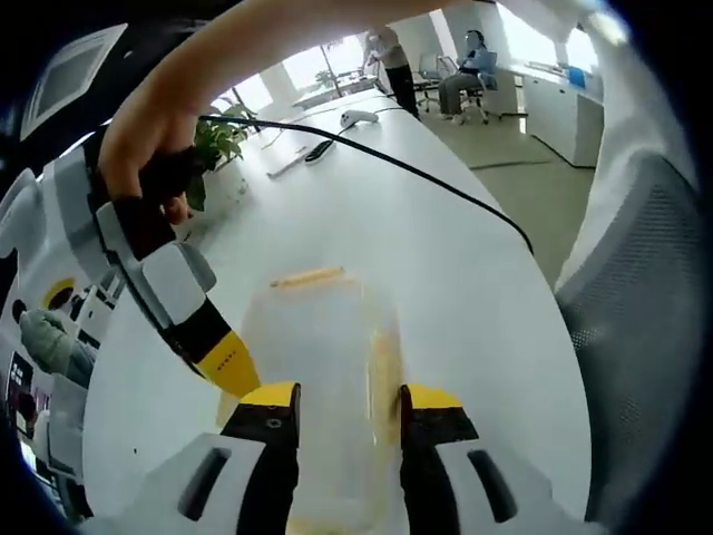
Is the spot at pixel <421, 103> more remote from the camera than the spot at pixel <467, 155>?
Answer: yes
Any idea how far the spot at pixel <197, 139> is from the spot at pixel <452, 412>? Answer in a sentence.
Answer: The straight-line distance between the spot at pixel <197, 139> and the spot at pixel <452, 412> is 0.58 m.
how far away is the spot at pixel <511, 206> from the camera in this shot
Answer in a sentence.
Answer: Looking through the camera, the spot at pixel <511, 206> is about 1.31 m away.
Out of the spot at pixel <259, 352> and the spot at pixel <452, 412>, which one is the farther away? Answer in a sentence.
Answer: Of the spot at pixel <259, 352> and the spot at pixel <452, 412>, the more distant from the viewpoint is the spot at pixel <259, 352>.
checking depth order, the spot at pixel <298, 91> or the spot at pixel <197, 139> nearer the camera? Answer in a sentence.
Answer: The spot at pixel <298, 91> and the spot at pixel <197, 139> differ in depth, and the closer of them is the spot at pixel <197, 139>.
